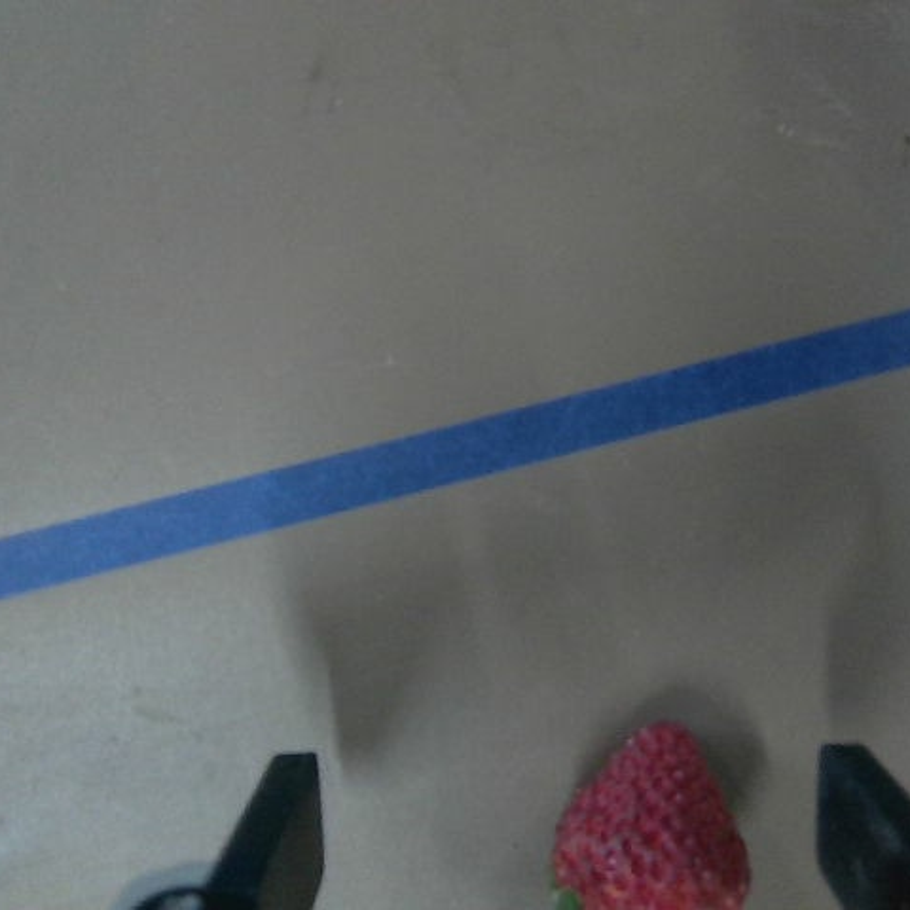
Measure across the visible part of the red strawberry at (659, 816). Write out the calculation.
Physical span ≈ 2.7 cm
Edge pixels: (564, 816), (730, 816)
Span in pixels = 730 - 564 = 166 px
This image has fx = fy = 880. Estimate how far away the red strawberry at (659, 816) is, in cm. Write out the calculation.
Depth = focal length · physical span / span in pixels = 880 · 2.7 / 166 = 14.3 cm
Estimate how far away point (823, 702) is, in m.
0.16
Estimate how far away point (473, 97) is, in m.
0.14
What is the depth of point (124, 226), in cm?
14.2
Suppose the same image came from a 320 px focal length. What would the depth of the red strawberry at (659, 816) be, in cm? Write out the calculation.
Depth = focal length · physical span / span in pixels = 320 · 2.7 / 166 = 5.2 cm
